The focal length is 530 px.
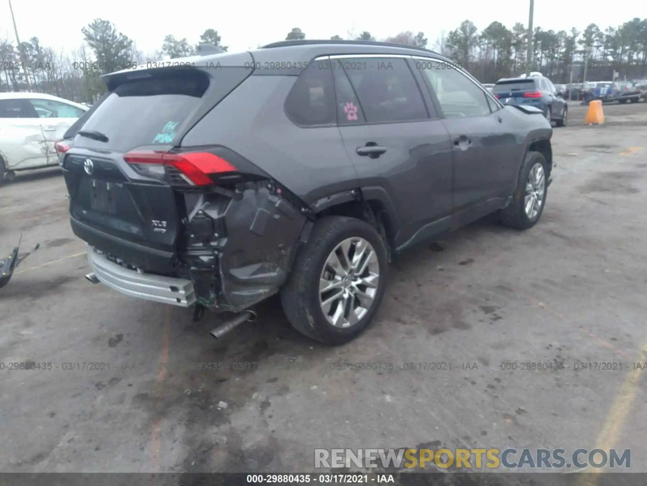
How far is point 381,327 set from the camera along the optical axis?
148 inches

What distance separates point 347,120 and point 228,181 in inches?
42.8

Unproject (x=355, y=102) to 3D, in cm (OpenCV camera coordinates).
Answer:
(22, -95, 356)

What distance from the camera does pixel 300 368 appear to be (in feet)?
10.8

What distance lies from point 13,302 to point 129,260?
2.10 metres

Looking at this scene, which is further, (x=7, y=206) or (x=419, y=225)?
(x=7, y=206)

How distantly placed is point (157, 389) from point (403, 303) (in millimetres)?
1917

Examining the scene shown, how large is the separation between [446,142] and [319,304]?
5.75 ft

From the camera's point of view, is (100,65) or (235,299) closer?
(235,299)

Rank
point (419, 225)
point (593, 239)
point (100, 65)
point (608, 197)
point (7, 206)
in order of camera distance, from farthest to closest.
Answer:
point (100, 65), point (7, 206), point (608, 197), point (593, 239), point (419, 225)

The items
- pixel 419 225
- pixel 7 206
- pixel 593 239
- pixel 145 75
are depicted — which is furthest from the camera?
pixel 7 206

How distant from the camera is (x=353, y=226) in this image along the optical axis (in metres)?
3.39

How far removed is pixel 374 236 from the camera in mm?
3574

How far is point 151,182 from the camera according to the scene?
2777 millimetres

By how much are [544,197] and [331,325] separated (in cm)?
375

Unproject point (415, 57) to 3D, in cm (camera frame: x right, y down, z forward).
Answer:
(73, -148, 419)

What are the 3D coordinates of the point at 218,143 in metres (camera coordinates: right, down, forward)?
(-0.55, -0.53, 2.77)

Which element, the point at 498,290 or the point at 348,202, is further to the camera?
the point at 498,290

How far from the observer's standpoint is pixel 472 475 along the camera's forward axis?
2414 millimetres

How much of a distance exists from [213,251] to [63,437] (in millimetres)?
1268

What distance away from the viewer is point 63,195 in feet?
29.8

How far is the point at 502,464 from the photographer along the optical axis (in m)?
2.46

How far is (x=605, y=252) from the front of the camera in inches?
198
